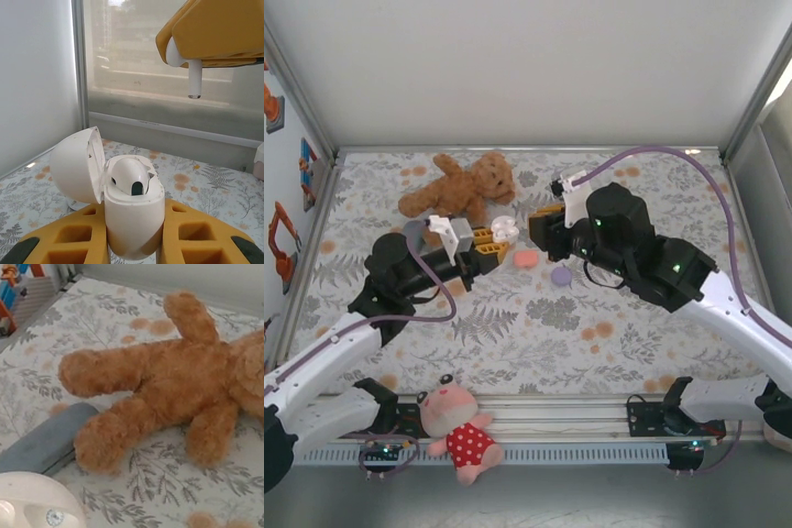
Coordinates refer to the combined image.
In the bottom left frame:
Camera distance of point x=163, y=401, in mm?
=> 551
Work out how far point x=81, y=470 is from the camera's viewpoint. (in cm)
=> 56.8
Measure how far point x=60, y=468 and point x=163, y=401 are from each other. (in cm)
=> 15.5
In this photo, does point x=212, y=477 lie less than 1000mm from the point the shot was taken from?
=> yes
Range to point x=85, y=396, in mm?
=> 565
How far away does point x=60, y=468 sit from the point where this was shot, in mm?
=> 572
